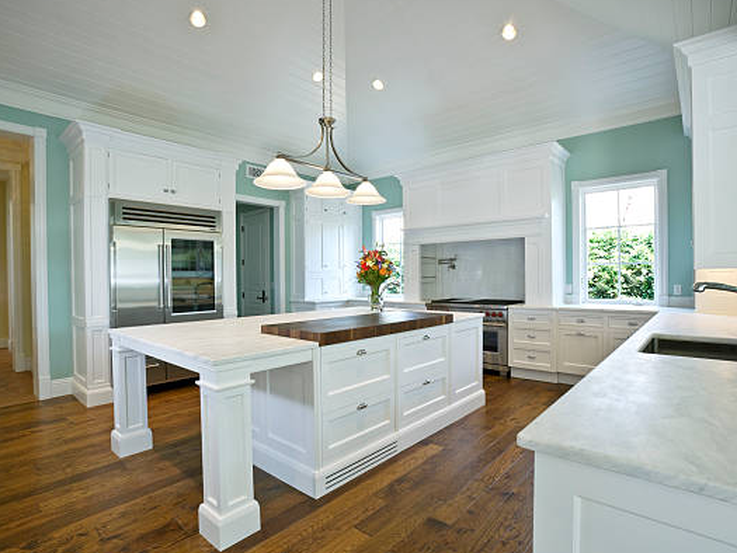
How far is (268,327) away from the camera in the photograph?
2.59m

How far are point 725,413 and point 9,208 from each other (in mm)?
8230

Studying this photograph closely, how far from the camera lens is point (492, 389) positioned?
13.7 ft

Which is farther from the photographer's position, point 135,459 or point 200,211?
point 200,211

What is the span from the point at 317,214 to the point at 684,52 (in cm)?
475

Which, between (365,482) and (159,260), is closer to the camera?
(365,482)

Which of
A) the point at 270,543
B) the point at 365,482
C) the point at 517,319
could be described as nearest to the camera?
the point at 270,543

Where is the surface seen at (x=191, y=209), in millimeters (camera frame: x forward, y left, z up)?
(4685, 1979, 751)

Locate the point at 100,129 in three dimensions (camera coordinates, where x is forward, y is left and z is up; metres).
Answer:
(3.99, 2.52, 1.39)

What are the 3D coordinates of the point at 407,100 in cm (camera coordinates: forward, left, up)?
(493, -49, 216)

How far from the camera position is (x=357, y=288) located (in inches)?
272

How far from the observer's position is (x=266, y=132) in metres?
5.49

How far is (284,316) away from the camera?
3.33 meters

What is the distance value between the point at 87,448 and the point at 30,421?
103cm

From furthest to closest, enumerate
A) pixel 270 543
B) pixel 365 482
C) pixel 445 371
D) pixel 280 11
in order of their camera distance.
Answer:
pixel 280 11, pixel 445 371, pixel 365 482, pixel 270 543

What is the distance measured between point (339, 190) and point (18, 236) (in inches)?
191

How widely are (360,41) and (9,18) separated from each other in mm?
2967

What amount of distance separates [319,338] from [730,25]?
10.3 feet

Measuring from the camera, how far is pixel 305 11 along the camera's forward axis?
3921 millimetres

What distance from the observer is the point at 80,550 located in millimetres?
1891

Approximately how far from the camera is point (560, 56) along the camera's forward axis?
3.79 metres

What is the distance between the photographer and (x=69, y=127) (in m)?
3.99
